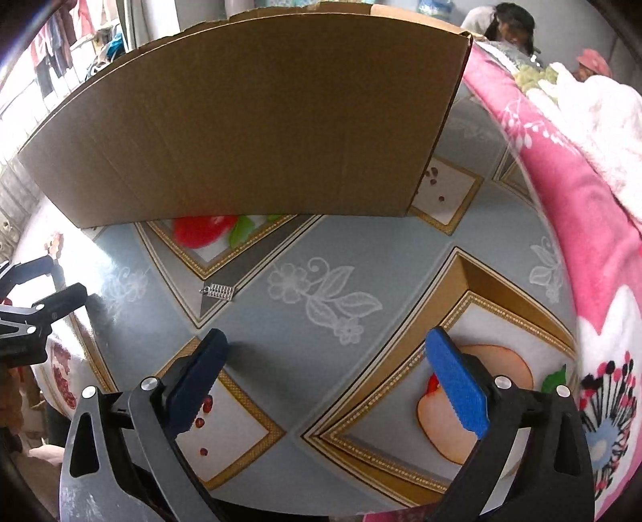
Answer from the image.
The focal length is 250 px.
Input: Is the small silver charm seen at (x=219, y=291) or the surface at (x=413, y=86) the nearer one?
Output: The surface at (x=413, y=86) is closer to the camera.
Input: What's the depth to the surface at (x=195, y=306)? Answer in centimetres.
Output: 11.9 centimetres from the camera.
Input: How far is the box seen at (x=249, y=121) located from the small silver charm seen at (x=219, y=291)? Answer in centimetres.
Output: Around 8.7 centimetres.
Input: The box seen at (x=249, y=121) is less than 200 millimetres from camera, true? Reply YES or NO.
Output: YES.
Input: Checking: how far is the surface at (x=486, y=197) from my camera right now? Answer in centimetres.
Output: Approximately 14.8 centimetres.
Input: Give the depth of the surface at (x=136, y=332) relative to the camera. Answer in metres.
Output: Looks like 0.110 metres.
